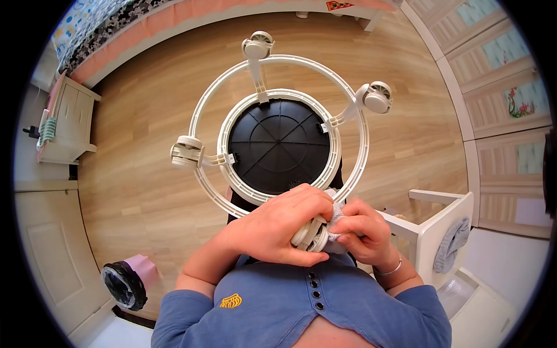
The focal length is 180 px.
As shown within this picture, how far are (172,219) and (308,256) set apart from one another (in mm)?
848

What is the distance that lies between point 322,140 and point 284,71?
67.0 cm

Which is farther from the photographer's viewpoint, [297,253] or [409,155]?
[409,155]

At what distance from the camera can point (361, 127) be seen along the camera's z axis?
25.4cm

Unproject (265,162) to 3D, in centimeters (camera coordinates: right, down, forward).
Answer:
(-4.1, -2.4, 34.0)

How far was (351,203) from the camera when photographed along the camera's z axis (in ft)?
0.651

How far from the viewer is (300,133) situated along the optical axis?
13.53 inches

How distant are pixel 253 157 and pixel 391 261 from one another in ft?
1.007

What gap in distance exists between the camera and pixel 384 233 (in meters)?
0.176

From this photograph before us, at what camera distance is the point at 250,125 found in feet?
1.139

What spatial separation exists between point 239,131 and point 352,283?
339mm

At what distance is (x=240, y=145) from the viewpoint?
13.60 inches

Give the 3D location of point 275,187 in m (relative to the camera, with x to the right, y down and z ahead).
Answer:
(-0.022, 0.025, 0.338)

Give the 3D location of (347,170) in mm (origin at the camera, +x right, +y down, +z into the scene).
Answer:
(306, -21, 858)

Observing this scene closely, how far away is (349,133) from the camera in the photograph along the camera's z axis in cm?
81.8

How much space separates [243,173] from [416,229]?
1.752 feet

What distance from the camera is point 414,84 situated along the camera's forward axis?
1019 millimetres

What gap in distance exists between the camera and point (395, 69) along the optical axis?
0.972 metres

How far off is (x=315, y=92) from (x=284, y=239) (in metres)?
0.841
